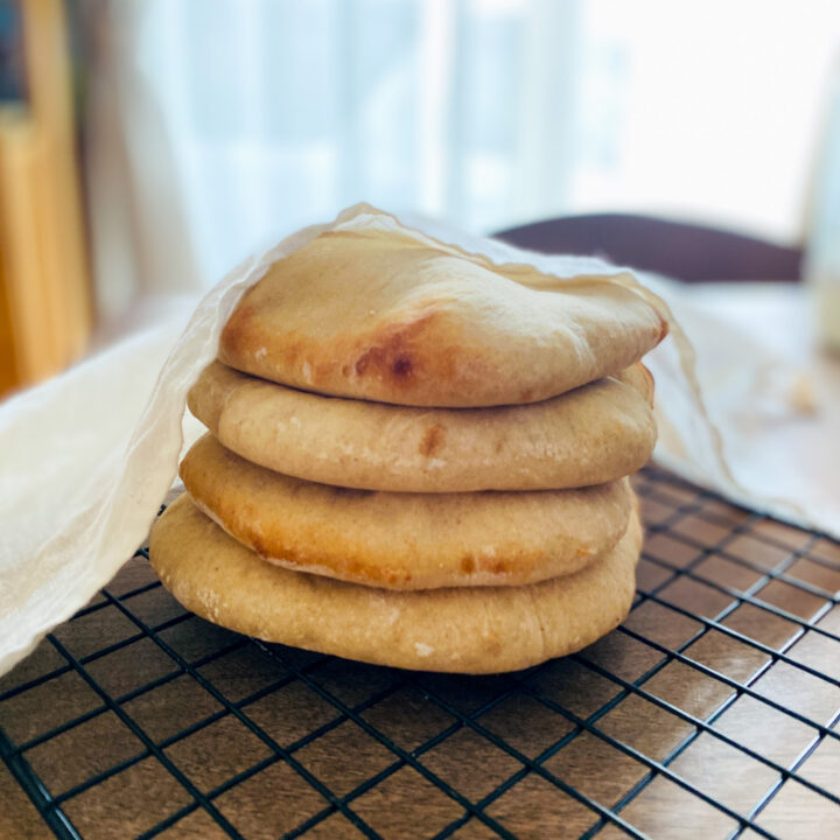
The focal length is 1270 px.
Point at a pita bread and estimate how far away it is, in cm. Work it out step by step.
Position in the image: (391, 614)
Endpoints: (163, 582), (615, 624)
Apparent size = √((615 − 163)² + (624 − 582)²) = 454 px
Real size ≈ 14.1 cm
Depth = focal length × real size ÷ apparent size = 1270 × 14.1 ÷ 454 = 39.4 cm
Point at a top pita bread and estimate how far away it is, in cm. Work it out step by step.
Position in the image: (429, 324)
Endpoints: (230, 317), (664, 335)
Apparent size = √((664 − 230)² + (335 − 317)²) = 434 px
Real size ≈ 13.4 cm
Depth = focal length × real size ÷ apparent size = 1270 × 13.4 ÷ 434 = 39.2 cm
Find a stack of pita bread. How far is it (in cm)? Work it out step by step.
Position in the image: (417, 457)
Endpoints: (158, 520), (651, 412)
Apparent size = √((651 − 158)² + (520 − 412)²) = 505 px
Real size ≈ 15.5 cm
Depth = focal length × real size ÷ apparent size = 1270 × 15.5 ÷ 505 = 39.0 cm
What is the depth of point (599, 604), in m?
0.407
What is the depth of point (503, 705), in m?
0.390
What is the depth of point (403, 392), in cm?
37.2
